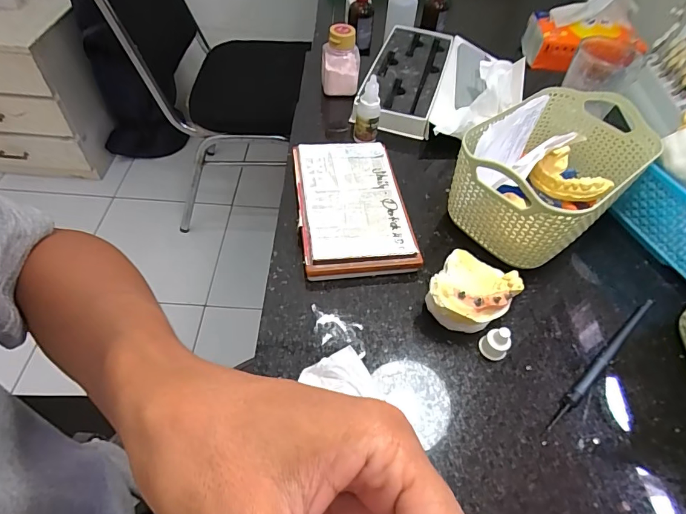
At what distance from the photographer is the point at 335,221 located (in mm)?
352

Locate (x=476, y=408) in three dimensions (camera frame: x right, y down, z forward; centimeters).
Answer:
(9.3, 10.5, 28.5)

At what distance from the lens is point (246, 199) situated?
155.2cm

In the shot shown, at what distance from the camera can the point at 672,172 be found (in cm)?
35.3

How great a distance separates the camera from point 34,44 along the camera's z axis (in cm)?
112.4

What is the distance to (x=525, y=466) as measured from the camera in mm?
264

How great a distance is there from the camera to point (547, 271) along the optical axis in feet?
1.186

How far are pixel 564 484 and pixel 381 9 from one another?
69.7 centimetres

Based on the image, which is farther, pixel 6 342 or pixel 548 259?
pixel 548 259

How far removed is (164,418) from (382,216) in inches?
10.35

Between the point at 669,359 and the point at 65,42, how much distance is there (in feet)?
5.053

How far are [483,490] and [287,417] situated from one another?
18.6 cm

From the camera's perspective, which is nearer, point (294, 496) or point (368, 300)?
point (294, 496)

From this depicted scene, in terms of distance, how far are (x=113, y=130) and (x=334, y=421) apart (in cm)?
164.7

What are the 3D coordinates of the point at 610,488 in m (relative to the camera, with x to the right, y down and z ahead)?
(0.169, 0.146, 0.260)

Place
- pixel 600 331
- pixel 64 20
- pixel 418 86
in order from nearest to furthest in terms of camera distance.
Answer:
1. pixel 600 331
2. pixel 418 86
3. pixel 64 20

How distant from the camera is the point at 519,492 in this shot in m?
0.255

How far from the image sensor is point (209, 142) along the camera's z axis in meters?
1.063

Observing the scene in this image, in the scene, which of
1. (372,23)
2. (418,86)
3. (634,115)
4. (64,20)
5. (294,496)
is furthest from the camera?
(64,20)

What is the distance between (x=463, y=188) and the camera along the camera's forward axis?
1.127ft

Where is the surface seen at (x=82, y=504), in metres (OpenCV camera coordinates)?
(-0.156, 0.148, 0.247)

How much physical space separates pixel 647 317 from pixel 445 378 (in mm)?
184

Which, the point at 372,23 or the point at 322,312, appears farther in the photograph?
the point at 372,23
